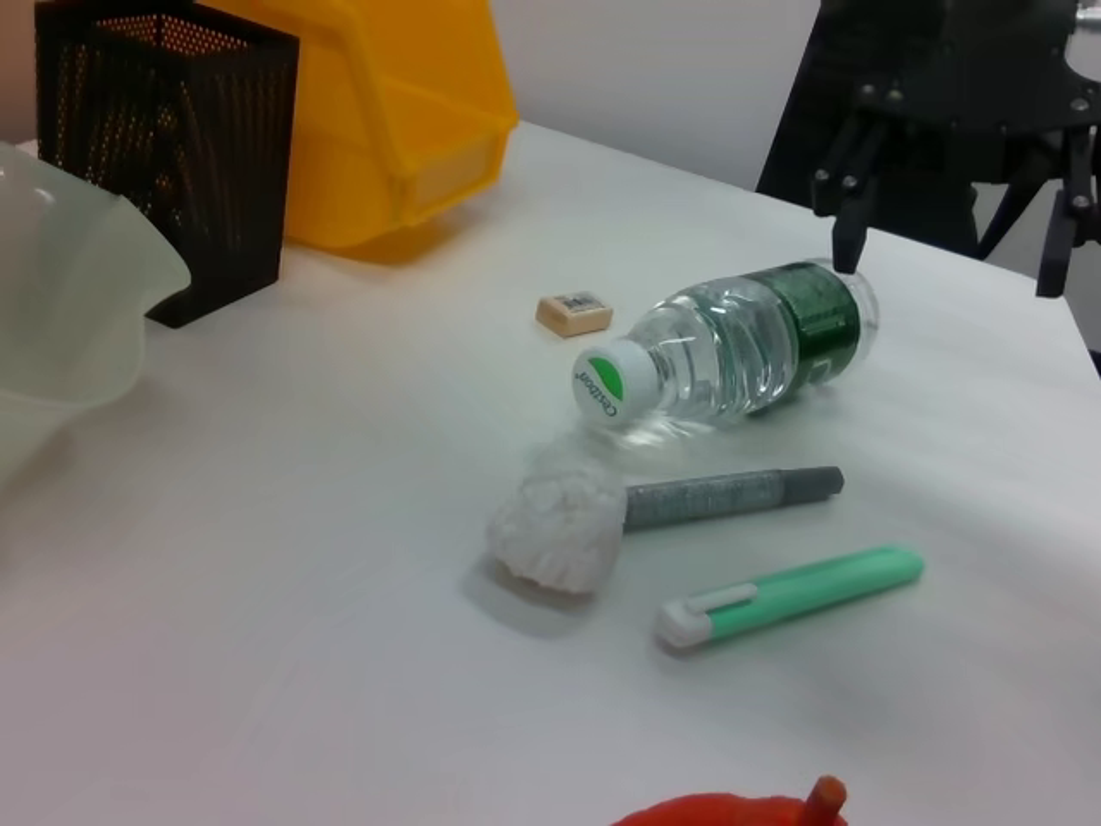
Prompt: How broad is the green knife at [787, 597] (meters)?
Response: I'd put it at 0.015 m.

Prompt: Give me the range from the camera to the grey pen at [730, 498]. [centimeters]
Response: Estimated at 39.1 cm.

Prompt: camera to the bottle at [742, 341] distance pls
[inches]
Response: Its depth is about 16.8 in.

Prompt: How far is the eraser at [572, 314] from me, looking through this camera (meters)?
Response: Somewhere near 0.496 m.

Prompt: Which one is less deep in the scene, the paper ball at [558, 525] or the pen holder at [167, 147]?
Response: The paper ball sits closer.

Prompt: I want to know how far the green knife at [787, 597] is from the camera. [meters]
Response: About 0.341 m.

